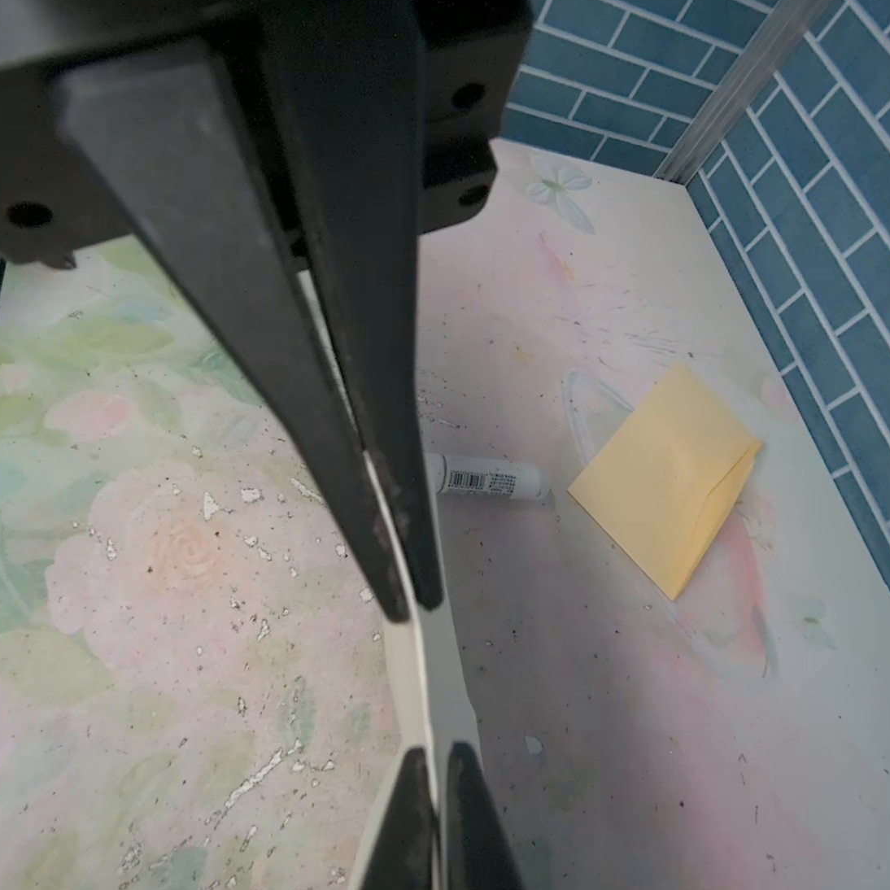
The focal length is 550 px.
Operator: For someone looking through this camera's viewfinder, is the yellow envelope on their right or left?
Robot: Right.
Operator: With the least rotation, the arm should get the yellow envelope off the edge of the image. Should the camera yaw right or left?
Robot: Left.
